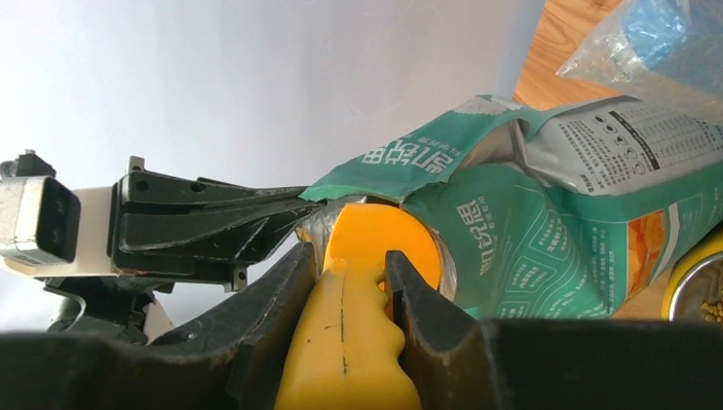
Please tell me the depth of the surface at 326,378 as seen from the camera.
0.069 metres.
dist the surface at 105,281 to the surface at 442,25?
0.544 metres.
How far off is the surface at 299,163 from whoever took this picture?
0.738 metres.
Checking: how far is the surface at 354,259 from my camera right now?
0.145 metres.
